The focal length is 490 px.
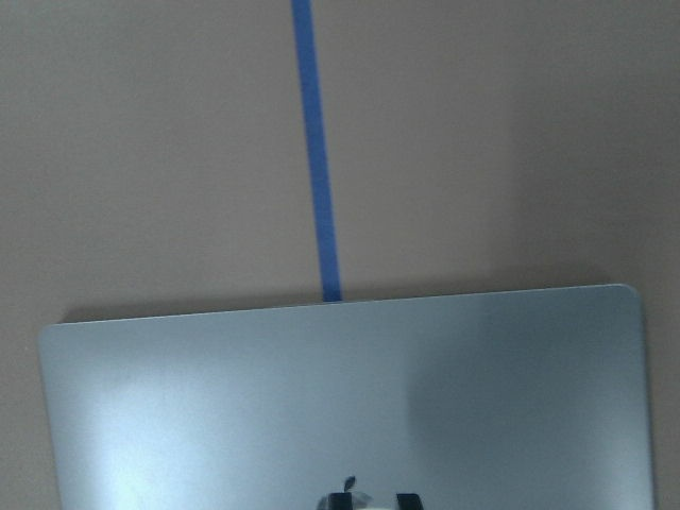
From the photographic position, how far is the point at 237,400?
22.9 cm

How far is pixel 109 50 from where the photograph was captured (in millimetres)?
242

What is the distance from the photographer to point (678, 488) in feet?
0.700

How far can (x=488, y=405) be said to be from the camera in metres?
0.220

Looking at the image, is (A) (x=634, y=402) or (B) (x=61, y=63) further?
(B) (x=61, y=63)

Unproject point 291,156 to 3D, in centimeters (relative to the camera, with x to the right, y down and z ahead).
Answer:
(-2.3, -4.8, 23.5)

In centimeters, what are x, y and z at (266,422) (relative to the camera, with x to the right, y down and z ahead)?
(-3.4, 7.6, 22.8)

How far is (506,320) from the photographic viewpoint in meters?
0.219

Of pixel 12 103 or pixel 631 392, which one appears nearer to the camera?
pixel 631 392

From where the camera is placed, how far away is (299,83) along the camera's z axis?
9.21 inches

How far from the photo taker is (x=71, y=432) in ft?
0.775

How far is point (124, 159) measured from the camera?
0.794 feet

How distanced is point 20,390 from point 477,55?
0.276 meters

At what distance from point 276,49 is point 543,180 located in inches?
5.45

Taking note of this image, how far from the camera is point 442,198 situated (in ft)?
0.752

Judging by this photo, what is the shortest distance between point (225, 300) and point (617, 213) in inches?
7.30

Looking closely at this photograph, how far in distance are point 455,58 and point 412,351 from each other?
0.135 m

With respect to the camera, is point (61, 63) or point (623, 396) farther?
point (61, 63)

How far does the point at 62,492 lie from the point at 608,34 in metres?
0.332

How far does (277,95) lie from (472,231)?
0.367 ft

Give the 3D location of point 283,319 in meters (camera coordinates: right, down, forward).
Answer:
(-0.026, 0.028, 0.227)
